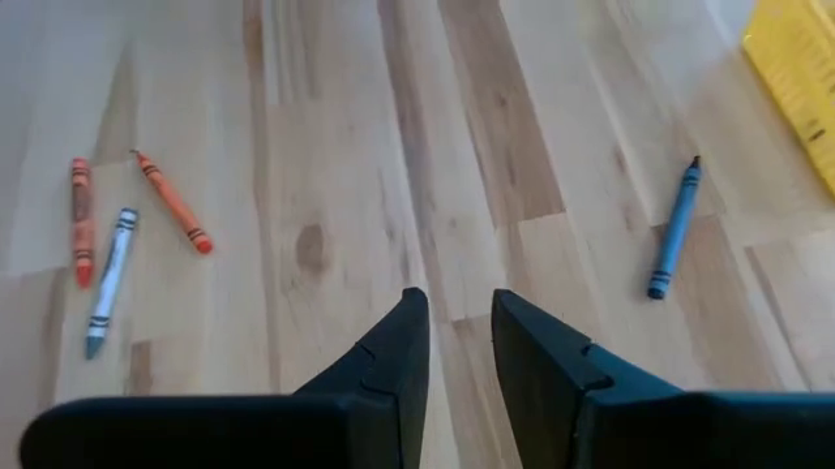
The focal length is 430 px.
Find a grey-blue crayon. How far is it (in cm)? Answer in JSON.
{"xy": [128, 215], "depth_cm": 26.7}
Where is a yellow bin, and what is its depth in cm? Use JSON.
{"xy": [789, 33], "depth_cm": 23.3}
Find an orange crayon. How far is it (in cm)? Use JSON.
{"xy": [180, 213], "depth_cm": 26.4}
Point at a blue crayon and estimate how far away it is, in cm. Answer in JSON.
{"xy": [685, 202], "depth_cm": 23.9}
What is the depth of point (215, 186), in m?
0.28
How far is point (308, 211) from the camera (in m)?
0.26
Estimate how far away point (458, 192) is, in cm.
25.9
